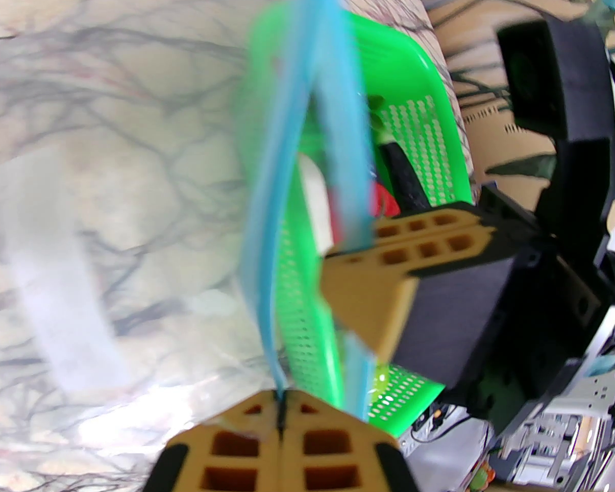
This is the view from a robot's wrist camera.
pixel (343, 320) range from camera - 118 millimeters
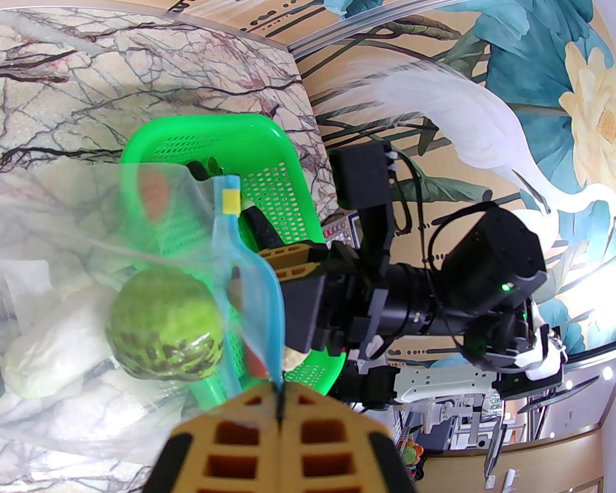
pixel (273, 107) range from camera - 596 millimeters
